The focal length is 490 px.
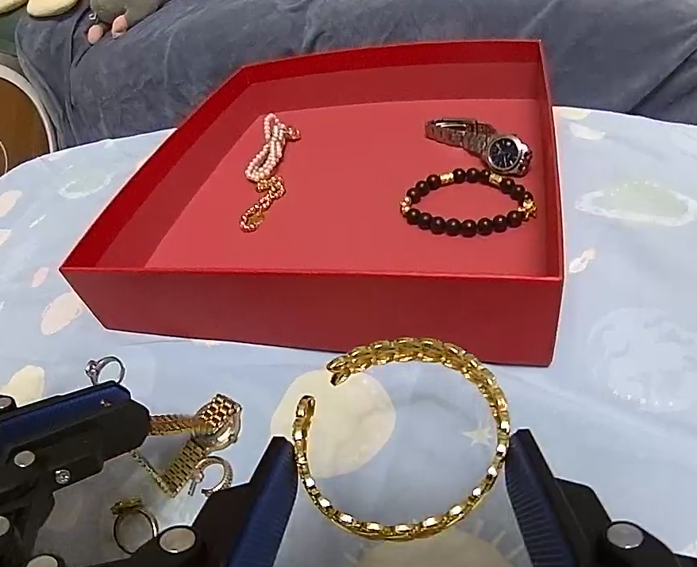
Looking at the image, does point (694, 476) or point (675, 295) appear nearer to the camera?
point (694, 476)

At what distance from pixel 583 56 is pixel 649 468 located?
686 mm

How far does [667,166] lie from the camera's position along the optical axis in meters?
0.248

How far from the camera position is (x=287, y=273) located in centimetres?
17.8

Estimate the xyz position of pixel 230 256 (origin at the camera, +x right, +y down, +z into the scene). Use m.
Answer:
(-0.068, -0.016, 0.276)

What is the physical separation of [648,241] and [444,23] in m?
0.624

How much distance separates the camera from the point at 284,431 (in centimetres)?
18.9

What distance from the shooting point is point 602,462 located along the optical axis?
14.7 cm

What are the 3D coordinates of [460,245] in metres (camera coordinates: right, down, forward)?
(0.055, -0.019, 0.238)

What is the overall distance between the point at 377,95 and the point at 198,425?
28.2cm

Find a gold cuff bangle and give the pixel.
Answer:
(397,522)

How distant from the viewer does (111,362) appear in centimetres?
24.0

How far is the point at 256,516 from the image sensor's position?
86mm

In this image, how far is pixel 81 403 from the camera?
144 millimetres

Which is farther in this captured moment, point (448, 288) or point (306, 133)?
point (306, 133)

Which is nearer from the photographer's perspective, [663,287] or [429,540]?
[429,540]

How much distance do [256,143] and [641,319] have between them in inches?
11.74

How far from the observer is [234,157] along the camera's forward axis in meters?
0.361
